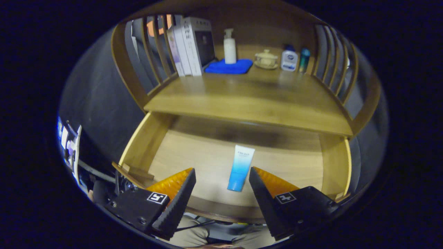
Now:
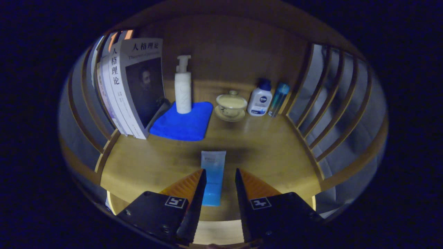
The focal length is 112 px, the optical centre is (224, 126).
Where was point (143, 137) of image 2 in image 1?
[199, 73]
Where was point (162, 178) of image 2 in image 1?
[213, 88]
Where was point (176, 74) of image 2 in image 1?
[224, 39]
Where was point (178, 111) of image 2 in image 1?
[226, 62]
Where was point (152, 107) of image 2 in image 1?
[208, 58]
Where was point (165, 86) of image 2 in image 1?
[215, 49]
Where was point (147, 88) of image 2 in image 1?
[205, 45]
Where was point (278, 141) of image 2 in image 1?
[301, 84]
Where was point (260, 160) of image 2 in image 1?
[286, 87]
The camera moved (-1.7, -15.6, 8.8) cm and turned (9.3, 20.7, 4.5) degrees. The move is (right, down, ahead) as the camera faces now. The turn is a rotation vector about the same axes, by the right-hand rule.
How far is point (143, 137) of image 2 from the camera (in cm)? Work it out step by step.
In image 1: (199, 73)
Lens distortion: too large to triangulate
Depth ≈ 19.5 cm
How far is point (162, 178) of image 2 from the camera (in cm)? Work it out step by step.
In image 1: (213, 88)
Lens distortion: too large to triangulate
Depth ≈ 14.5 cm
